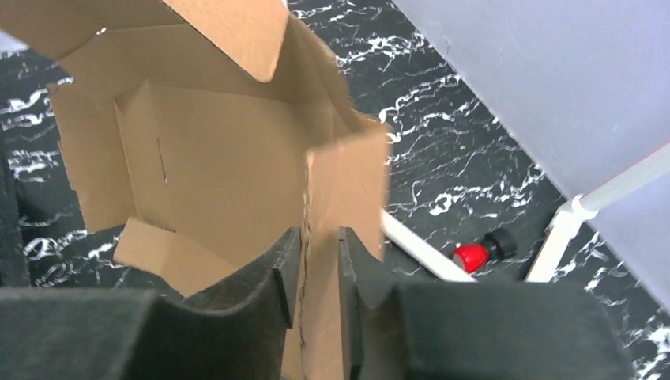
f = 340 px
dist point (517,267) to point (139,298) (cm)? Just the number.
51.1

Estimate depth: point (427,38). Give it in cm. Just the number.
64.6

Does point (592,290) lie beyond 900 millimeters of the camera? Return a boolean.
false

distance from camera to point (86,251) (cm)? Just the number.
43.6

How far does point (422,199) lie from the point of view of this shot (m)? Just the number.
0.498

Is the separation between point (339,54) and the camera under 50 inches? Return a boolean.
true

